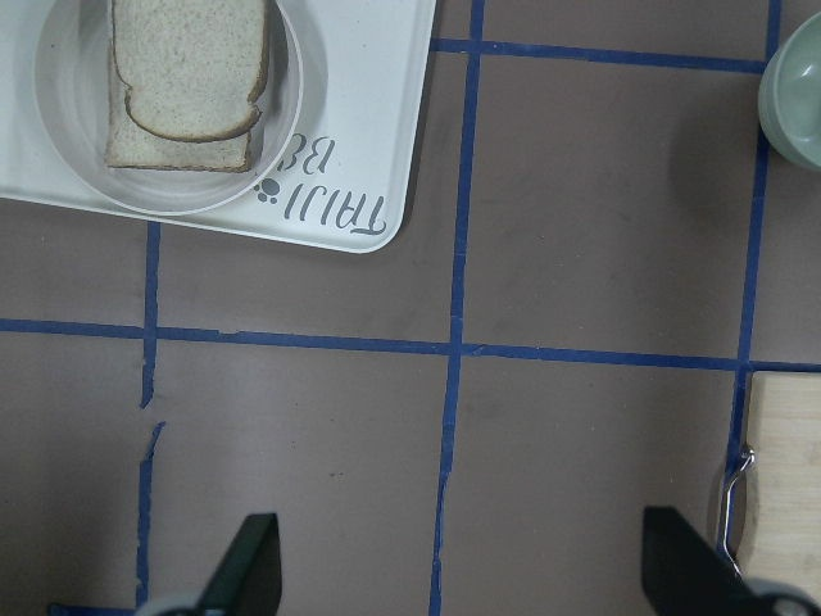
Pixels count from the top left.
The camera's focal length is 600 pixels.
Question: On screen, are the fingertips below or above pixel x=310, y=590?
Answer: Above.

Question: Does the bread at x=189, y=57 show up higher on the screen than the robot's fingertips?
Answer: Yes.

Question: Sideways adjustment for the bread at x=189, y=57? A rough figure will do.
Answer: Left by 17cm.

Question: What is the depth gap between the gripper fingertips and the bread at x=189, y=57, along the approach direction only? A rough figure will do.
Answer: About 28cm.

